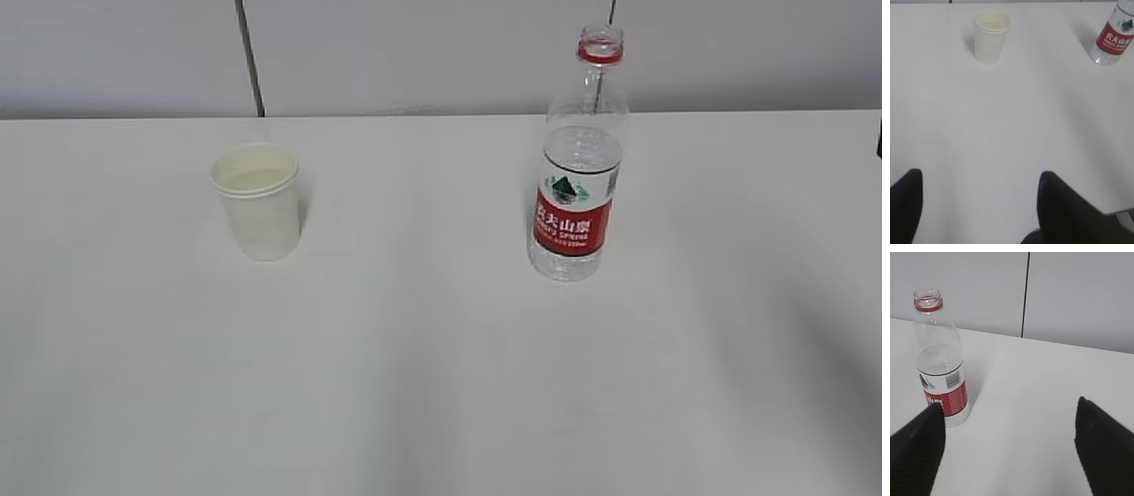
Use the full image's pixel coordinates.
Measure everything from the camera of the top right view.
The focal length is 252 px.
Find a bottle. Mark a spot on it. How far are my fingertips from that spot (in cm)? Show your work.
Where the fingertips would meet: at (983, 181), depth ≈ 12.0 cm
Bottle: at (1115, 37), depth ≈ 50.5 cm
Forward = object depth - fingertip depth = 50.5 - 12.0 = 38.5 cm
Right of the fingertips ≈ 26.8 cm
Down from the fingertips ≈ -18.5 cm
Total distance = √(forward² + right² + down²) = √(38.5² + 26.8² + (-18.5)²) = 50.4 cm
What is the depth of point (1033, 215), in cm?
34.0
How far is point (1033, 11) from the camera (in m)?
0.685
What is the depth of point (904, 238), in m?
0.095
